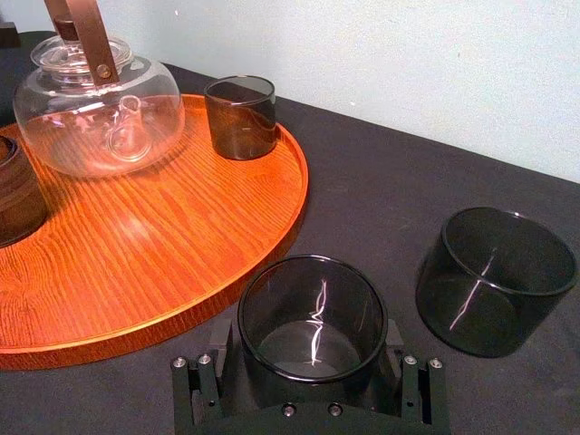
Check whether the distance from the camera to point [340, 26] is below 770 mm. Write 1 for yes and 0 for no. 1
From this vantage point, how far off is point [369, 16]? I'd estimate 36.5 cm.
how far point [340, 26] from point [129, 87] My estimate is 23.4 cm.
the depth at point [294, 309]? Approximately 19.6 cm.
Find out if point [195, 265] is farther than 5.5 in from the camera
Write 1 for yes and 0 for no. 1
